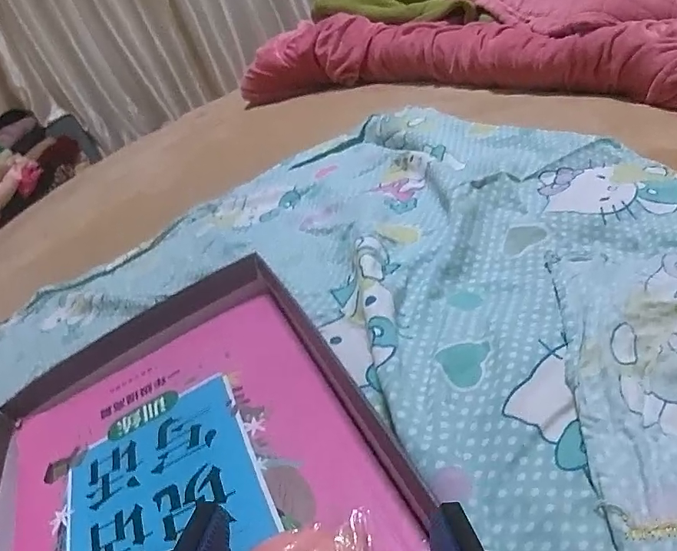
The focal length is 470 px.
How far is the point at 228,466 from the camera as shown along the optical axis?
7.94 inches

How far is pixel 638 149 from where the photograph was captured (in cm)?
34.4

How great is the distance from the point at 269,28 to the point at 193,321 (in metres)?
2.85

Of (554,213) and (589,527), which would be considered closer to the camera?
(589,527)

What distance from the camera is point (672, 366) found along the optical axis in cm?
16.3

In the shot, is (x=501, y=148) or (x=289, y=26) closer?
(x=501, y=148)

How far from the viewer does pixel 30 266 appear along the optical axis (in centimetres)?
72.0

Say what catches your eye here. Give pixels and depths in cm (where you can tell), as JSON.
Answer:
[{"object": "tan bed", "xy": [205, 117]}, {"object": "teal cartoon-print sheet", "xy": [612, 340], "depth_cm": 18.6}]

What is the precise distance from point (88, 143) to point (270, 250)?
2.49 metres

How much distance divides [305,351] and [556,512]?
0.508ft

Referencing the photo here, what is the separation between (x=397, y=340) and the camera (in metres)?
0.22

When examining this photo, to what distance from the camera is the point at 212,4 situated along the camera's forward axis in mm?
2449

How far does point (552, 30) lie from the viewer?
1.755ft

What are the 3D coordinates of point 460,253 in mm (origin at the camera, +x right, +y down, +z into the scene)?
(74, -15, 283)

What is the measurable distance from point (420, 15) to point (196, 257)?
2.306 feet

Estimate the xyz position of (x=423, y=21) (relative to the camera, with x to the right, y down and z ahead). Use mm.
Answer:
(160, -507, 824)

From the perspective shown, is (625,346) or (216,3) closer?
(625,346)

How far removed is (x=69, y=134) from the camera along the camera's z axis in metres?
2.25
